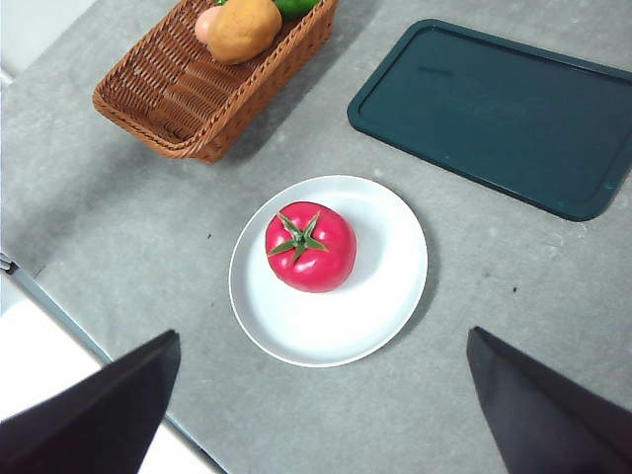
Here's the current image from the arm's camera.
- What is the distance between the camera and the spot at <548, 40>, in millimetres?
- approximately 465 mm
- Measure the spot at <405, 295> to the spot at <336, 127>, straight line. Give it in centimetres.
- approximately 20.9 cm
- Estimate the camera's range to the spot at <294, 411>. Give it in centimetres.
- approximately 37.2 cm
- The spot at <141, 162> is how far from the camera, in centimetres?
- approximately 54.5 cm
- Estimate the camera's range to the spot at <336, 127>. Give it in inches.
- approximately 19.3 in
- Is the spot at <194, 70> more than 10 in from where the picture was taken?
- yes
